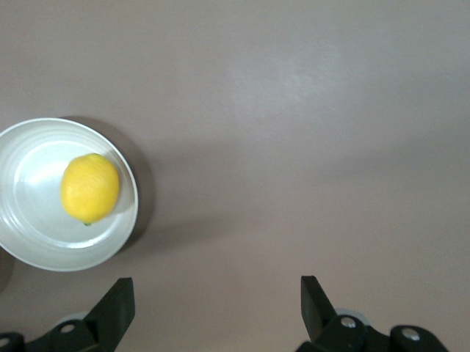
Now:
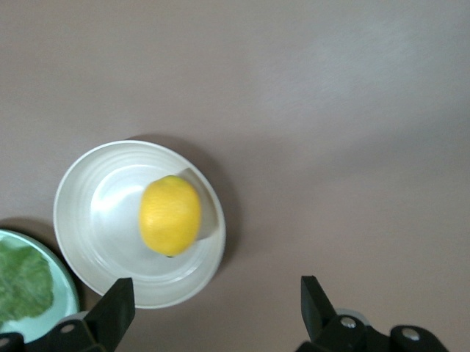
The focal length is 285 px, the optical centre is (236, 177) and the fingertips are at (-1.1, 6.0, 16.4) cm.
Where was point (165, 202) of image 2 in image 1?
[86, 174]
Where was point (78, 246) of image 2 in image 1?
out of view
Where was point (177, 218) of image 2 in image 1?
[95, 189]
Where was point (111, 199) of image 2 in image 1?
[37, 169]
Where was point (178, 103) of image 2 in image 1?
[109, 93]
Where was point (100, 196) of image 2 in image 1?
[26, 166]
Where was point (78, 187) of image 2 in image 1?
[5, 155]
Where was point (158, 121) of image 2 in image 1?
[90, 106]
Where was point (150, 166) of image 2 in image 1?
[78, 144]
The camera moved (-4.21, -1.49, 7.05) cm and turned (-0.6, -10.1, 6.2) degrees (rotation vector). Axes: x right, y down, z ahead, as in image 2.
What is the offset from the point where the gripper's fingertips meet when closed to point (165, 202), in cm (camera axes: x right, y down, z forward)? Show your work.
Match in image 1: (86, 174)
Lens distortion: small, but there's too little parallax to triangulate reliably
Estimated depth ≈ 27.0 cm
Right of the camera = (x - centre x) * depth / focal length = (165 - 236) * 27.0 / 285 = -6.7 cm
Down from the camera = (y - centre y) * depth / focal length = (202 - 177) * 27.0 / 285 = 2.4 cm
From the fingertips = (right, down, depth) - fingertips = (-6.7, 2.4, 27.0) - (-1.1, 6.0, 16.4) = (-5.6, -3.6, 10.6) cm
Between the fingers? no
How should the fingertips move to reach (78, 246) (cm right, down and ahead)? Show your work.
Match in image 1: out of view, so can't triangulate
Estimated depth ≈ 33.5 cm
Right of the camera ≈ -18.8 cm
Down from the camera ≈ 8.3 cm
From the fingertips = (right, down, depth) - fingertips = (-18.8, 8.3, 33.5) - (-1.1, 6.0, 16.4) = (-17.7, 2.3, 17.1) cm
Between the fingers? no
